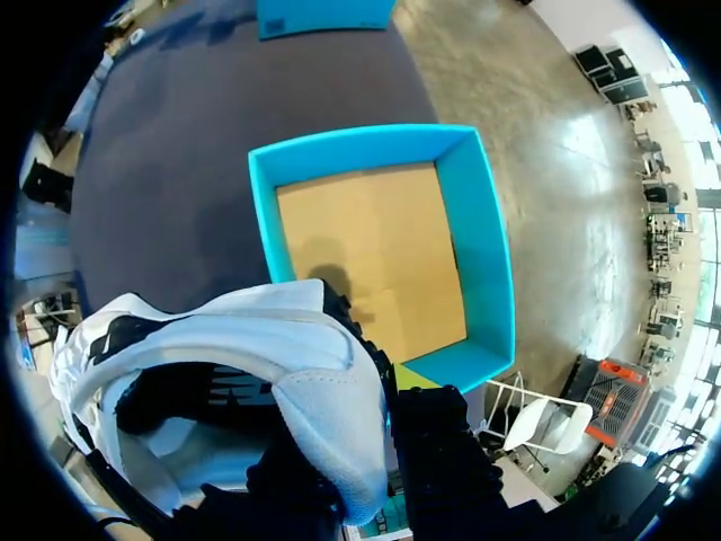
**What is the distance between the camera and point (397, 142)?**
Somewhere near 283 mm.

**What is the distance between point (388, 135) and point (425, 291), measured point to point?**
The distance is about 268 mm.

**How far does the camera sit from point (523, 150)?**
That's 1413 mm.

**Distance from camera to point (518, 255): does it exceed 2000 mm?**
No

